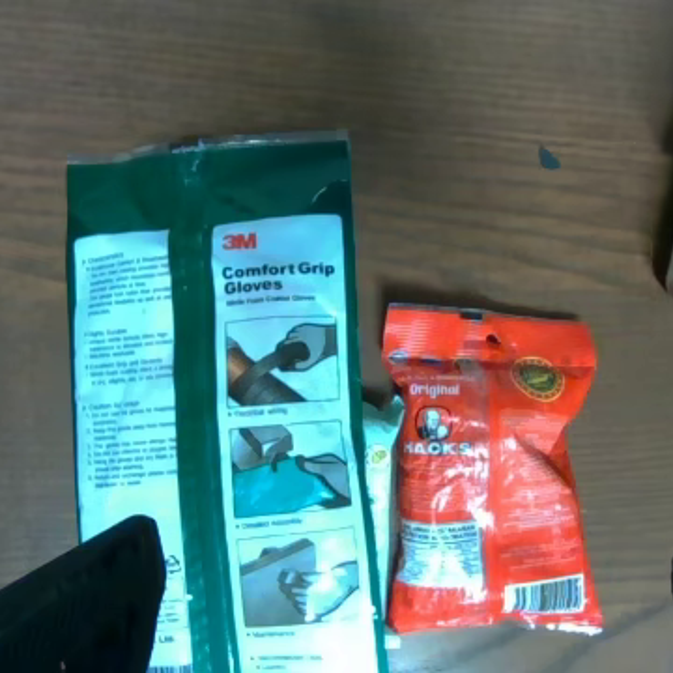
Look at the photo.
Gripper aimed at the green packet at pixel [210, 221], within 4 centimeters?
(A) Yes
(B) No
B
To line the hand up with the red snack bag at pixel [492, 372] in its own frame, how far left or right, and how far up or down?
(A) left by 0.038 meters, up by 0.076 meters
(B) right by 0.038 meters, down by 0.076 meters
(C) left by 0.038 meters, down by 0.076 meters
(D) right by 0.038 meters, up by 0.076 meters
B
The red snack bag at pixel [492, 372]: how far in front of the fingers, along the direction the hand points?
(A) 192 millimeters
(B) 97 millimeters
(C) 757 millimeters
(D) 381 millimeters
A
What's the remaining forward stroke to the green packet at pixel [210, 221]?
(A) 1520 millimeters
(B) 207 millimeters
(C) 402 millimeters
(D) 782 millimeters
B
